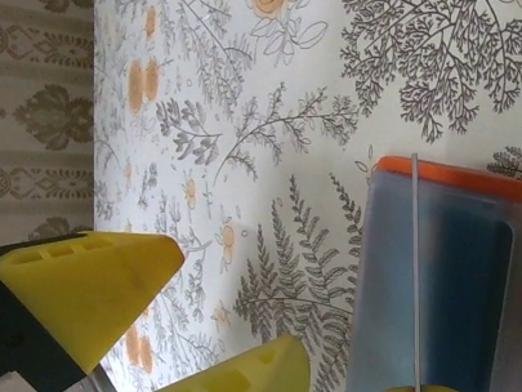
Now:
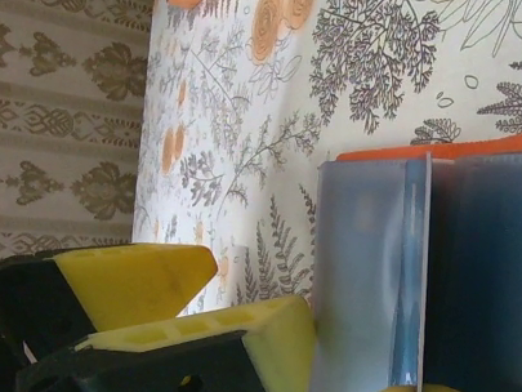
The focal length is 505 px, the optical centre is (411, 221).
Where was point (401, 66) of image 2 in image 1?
[475, 74]
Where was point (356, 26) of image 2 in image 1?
[408, 8]
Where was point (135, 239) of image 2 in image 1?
[99, 177]
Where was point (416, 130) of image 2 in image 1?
[496, 155]
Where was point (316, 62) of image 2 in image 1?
[349, 37]
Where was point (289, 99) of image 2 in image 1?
[311, 72]
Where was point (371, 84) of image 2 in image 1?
[431, 85]
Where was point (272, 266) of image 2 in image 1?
[295, 252]
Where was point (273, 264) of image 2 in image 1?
[297, 252]
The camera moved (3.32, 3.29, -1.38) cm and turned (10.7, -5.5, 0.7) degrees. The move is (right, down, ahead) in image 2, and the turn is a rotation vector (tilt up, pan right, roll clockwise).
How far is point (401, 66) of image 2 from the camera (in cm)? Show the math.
Match in image 1: (475, 74)
Lens distortion: small
Without the rotation = (475, 74) rotated by (-10.7, 5.5, -0.7) degrees = (521, 170)
Parallax in x = 521 - 401 = 120 px
Pixels from centre = 521 - 411 = 110 px
Depth = (focal length * move right - pixels from centre * move ahead) / parallax = (505 * 3.32 - 110 * (-1.38)) / 120 = (1676.6 - (-151.8)) / 120 = 1828.4 / 120 = 15.2 cm
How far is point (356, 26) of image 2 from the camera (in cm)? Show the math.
Match in image 1: (408, 8)
Lens distortion: small
Without the rotation = (408, 8) rotated by (-10.7, 5.5, -0.7) degrees = (454, 111)
Parallax in x = 454 - 356 = 98 px
Pixels from centre = 454 - 411 = 43 px
Depth = (focal length * move right - pixels from centre * move ahead) / parallax = (505 * 3.32 - 43 * (-1.38)) / 98 = (1676.6 - (-59.34)) / 98 = 1735.94 / 98 = 17.7 cm
